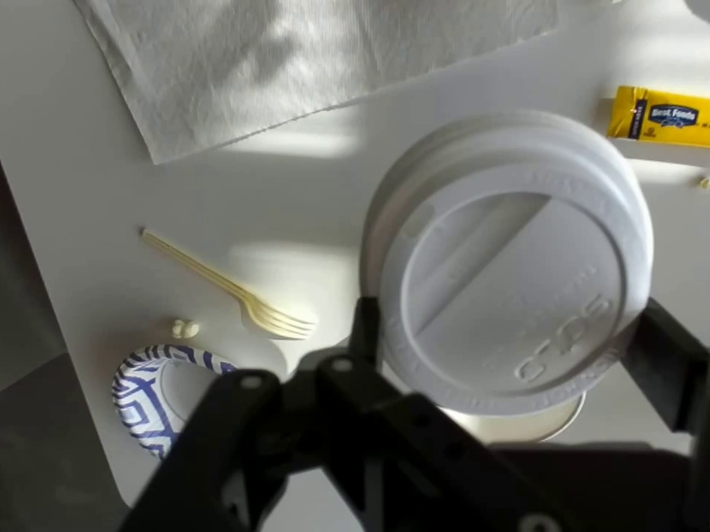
**Question:** Compared to 4.9 cm, is the white lid at pixel 507,244 wider?
**Answer:** yes

**Question:** Range to the patterned bowl? I need it in cm. Roughly is fine.
**Answer:** 49 cm

**Question:** What's the distance to the fork from the camera position? I need it in cm. Roughly is fine.
**Answer:** 43 cm

**Question:** how far the white lid at pixel 507,244 from the patterned bowl at pixel 166,374
I need it in cm. Roughly is fine.
**Answer:** 43 cm

**Question:** The white lid at pixel 507,244 — depth? I need it in cm. Roughly is fine.
**Answer:** 14 cm

